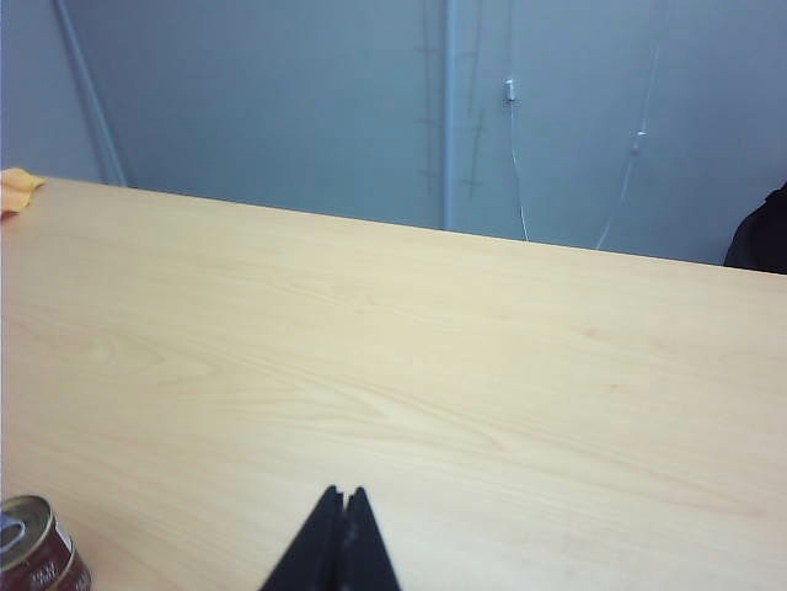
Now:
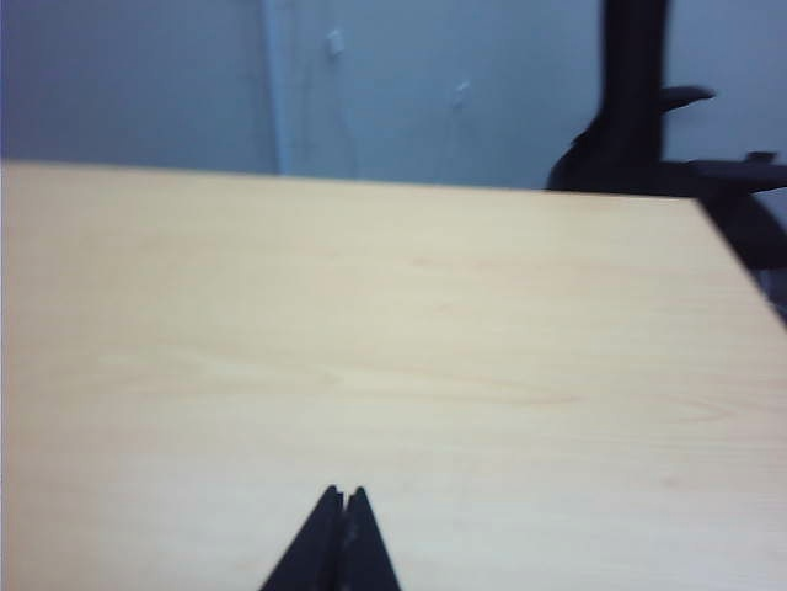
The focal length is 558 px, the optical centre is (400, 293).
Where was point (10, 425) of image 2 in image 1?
[227, 443]
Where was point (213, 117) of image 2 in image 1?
[390, 157]
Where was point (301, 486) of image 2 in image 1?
[466, 550]
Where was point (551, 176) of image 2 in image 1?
[738, 235]
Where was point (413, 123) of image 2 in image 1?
[585, 170]
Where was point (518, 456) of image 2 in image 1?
[689, 564]
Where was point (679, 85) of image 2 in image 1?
out of view
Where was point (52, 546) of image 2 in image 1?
[254, 560]
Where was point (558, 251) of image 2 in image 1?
[748, 338]
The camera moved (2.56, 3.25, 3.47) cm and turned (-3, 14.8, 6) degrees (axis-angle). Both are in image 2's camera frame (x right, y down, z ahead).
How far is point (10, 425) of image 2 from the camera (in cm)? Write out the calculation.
Same point in image 1: (227, 443)
Lens distortion: small
With the camera's turn undone = (227, 443) rotated by (3, -14.8, -6) degrees = (73, 455)
Disparity in x = 73 - 10 = 63 px
Pixels from centre = 73 - 400 = -327 px
Depth = (focal length * move right - pixels from centre * move ahead) / disparity = (558 * 2.56 - (-327) * 3.47) / 63 = (1428.48 - (-1134.69)) / 63 = 2563.17 / 63 = 40.7 cm
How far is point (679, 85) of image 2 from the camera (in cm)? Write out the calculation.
Same point in image 1: out of view, so can't triangulate
Depth ≈ 185.1 cm
